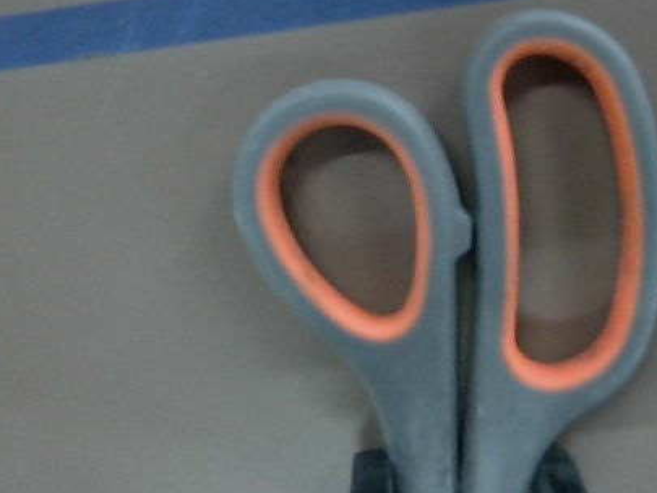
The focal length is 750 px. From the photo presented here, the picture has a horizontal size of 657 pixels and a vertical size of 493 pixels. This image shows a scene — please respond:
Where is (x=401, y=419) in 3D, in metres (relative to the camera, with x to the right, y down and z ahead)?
(0.014, 0.032, 0.141)

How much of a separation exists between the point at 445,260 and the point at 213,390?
2.21 inches

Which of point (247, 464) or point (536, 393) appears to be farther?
point (247, 464)

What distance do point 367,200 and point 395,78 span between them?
0.078ft

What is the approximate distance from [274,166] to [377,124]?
21 millimetres

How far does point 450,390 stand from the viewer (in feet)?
0.460

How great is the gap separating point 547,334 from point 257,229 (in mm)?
60

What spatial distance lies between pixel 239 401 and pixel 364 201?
0.049 m

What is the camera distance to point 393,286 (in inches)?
5.81

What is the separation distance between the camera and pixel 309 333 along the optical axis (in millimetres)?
153

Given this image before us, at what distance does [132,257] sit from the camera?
155mm

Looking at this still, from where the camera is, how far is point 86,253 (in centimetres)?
15.6

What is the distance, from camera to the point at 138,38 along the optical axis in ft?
0.482

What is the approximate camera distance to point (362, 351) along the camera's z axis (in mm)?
141

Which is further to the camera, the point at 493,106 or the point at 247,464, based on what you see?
the point at 247,464

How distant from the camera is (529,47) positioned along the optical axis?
13.3 centimetres

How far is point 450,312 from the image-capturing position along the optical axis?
13.8 cm

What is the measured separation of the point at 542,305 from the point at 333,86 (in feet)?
0.191

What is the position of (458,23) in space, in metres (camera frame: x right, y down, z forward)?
(0.024, -0.042, 0.138)

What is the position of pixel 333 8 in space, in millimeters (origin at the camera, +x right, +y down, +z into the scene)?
(1, -45, 141)
